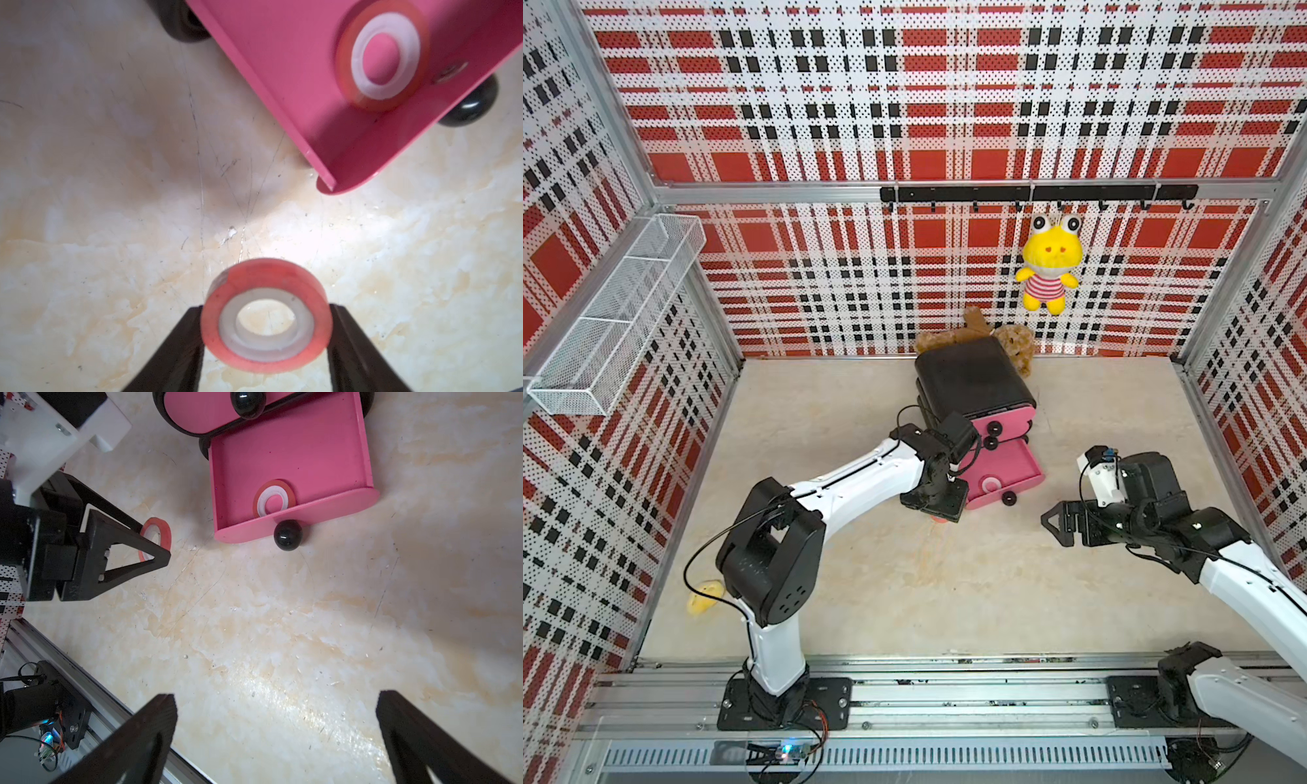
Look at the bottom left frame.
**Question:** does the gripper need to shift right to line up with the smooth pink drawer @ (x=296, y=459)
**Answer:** Yes

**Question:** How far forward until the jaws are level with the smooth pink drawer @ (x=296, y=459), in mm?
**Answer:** 226 mm

